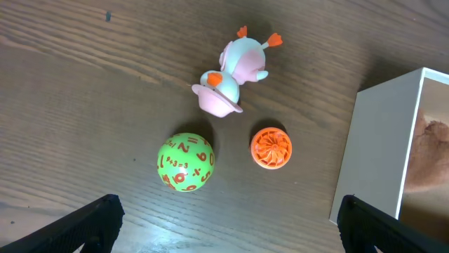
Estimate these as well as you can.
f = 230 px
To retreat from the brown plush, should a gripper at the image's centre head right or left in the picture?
left
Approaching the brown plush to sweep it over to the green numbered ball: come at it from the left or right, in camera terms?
right
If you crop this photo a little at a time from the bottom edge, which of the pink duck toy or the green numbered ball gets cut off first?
the green numbered ball
